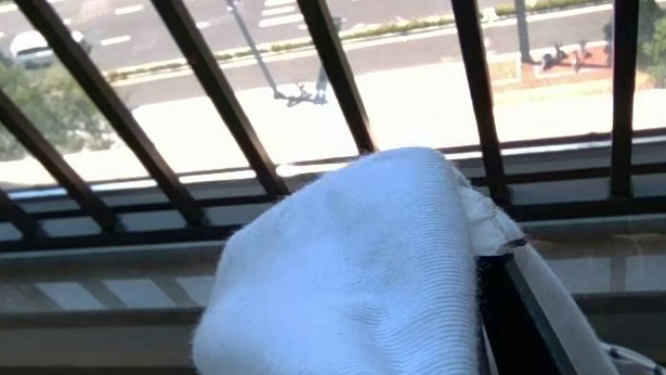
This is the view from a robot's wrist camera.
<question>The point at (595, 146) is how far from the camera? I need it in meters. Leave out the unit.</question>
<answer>0.716</answer>
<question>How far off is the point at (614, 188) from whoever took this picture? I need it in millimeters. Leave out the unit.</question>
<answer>691</answer>
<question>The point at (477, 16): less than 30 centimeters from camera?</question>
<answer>No</answer>
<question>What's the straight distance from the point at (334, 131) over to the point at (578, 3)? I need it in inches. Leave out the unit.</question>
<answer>11.1</answer>
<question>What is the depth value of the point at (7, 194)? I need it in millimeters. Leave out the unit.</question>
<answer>930</answer>
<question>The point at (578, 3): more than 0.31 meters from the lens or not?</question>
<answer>Yes</answer>
